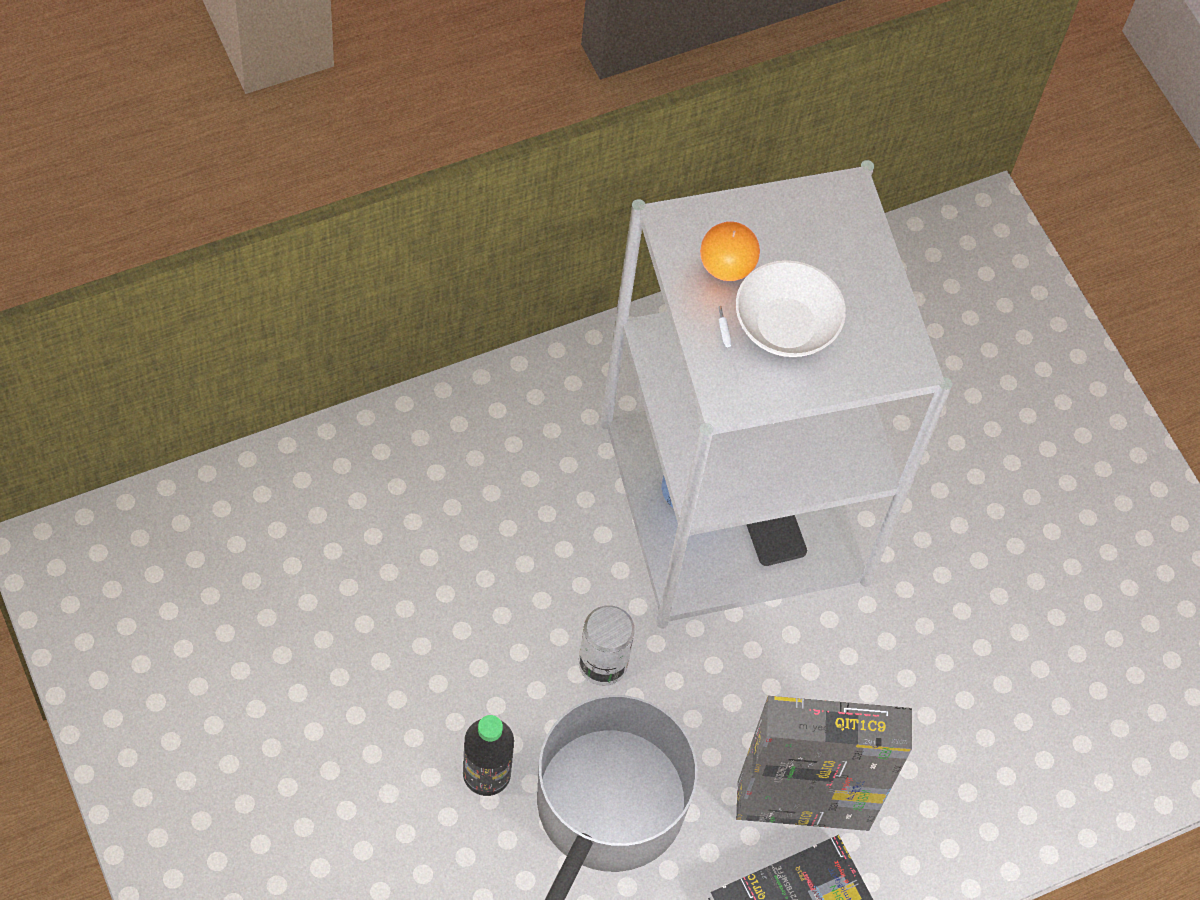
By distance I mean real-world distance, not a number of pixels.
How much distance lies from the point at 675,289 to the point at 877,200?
28.3 cm

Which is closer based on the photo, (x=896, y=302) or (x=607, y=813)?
(x=896, y=302)

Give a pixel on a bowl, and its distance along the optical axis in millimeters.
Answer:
(790, 308), 2776 millimeters

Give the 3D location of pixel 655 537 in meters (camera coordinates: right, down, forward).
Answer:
(0.076, 0.119, 3.226)

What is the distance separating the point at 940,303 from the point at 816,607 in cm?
53.2

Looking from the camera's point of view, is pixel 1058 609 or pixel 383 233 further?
pixel 1058 609

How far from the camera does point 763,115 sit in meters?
3.126

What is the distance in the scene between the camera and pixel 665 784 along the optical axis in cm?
307.6

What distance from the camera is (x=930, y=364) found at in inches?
108.58

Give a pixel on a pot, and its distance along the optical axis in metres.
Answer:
(613, 785), 3.071 metres

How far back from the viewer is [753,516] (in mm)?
2950

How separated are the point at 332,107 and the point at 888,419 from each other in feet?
4.906

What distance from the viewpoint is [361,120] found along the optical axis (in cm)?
437.9

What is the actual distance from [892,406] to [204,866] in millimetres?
1154

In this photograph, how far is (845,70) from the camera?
311.6 centimetres

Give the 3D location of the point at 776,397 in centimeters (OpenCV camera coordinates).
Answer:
(20.3, -6.0, 272.3)

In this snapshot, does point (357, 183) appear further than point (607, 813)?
Yes

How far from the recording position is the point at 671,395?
3.023 metres

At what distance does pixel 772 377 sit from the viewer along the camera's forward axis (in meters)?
2.735
